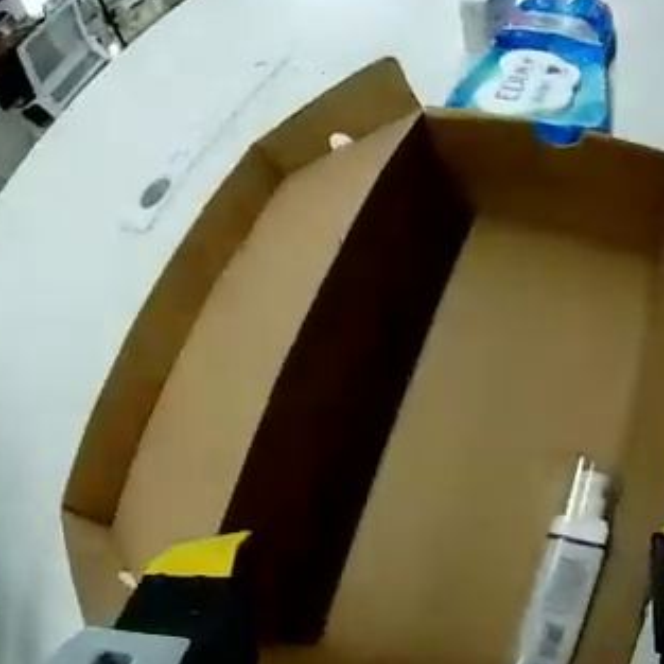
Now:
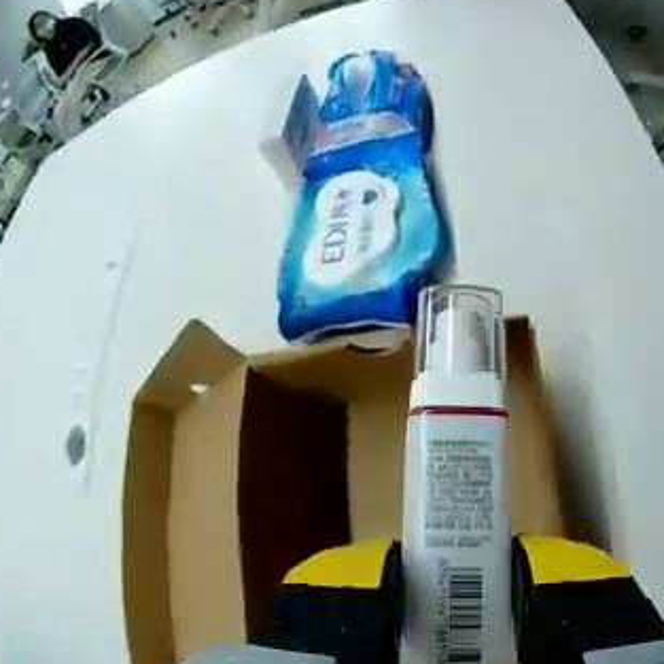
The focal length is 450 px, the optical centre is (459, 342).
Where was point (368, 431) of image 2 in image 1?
[481, 245]
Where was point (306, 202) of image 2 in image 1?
[491, 56]
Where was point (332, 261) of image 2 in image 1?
[505, 99]
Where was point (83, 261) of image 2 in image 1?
[229, 57]
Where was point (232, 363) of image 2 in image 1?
[400, 112]
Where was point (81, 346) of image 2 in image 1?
[199, 118]
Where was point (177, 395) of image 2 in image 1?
[306, 146]
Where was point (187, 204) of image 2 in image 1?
[359, 38]
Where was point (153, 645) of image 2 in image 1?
[138, 387]
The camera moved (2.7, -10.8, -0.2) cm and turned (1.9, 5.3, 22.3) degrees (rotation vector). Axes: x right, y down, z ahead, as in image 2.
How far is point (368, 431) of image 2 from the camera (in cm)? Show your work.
Same point in image 1: (481, 245)
Lens distortion: small
Without the rotation = (481, 245) rotated by (-1.9, -5.3, -22.3) degrees = (405, 267)
Shift in y = 267 - 431 = -164 px
Pixels from centre = 267 - 342 = -75 px
Depth = (focal length · move down - pixels from centre · move ahead) / shift = (450 · (-10.8) - (-75) · (-0.2)) / (-164) = (-4860 - 15) / (-164) = -4875 / (-164) = 29.7 cm
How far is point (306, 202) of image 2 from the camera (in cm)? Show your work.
Same point in image 1: (491, 56)
Lens distortion: too large to triangulate
Estimated depth ≈ 33.8 cm
